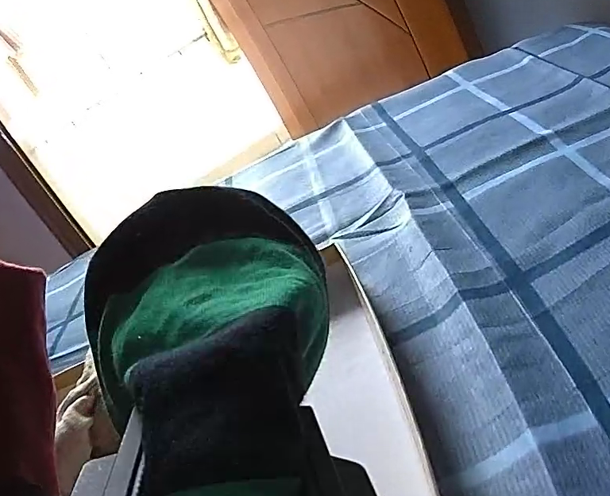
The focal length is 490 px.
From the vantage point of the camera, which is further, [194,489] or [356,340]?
[356,340]

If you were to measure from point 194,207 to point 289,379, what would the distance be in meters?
0.051

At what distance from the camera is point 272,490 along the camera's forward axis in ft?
0.263

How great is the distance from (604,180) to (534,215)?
0.200 feet

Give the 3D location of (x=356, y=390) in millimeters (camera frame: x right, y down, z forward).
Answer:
(29, 76, 259)

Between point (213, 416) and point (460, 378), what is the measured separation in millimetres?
187

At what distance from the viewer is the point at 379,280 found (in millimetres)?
338

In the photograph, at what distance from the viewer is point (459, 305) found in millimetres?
280

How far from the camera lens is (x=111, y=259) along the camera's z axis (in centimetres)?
11.7

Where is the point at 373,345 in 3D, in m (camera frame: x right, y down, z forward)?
(0.041, 0.056, 0.283)

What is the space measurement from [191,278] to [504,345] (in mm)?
192

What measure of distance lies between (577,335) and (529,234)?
0.092 metres

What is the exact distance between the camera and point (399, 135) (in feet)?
1.613

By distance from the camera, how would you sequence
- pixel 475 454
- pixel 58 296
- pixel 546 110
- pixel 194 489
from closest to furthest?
pixel 194 489
pixel 475 454
pixel 546 110
pixel 58 296

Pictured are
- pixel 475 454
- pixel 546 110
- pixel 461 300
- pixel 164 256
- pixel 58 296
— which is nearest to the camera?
pixel 164 256

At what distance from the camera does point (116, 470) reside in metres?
0.079

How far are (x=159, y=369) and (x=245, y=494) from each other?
3.0 centimetres

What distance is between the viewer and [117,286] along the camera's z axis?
11.6cm

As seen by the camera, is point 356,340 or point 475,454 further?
point 356,340

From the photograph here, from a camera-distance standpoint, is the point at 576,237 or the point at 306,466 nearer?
the point at 306,466

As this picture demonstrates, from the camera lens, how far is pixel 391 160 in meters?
0.457

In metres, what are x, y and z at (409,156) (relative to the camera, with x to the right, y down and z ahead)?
(0.099, -0.085, 0.448)

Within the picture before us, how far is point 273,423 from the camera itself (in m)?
0.088
